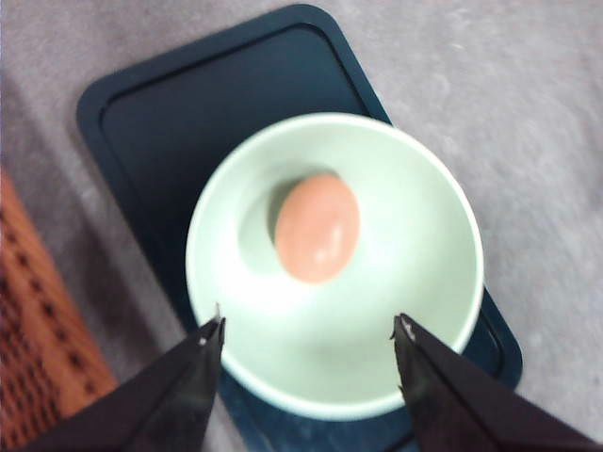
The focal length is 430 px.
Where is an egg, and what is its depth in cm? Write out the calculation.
Pixel: (317, 230)
Edges: (304, 280), (331, 174)
Span in pixels = √((331 − 304)² + (280 − 174)²) = 109 px
Physical span ≈ 5.9 cm
Depth = focal length × physical span ÷ span in pixels = 430 × 5.9 ÷ 109 = 23.3 cm
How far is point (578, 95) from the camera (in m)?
0.301
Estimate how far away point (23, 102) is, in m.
0.235
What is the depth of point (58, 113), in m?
0.237
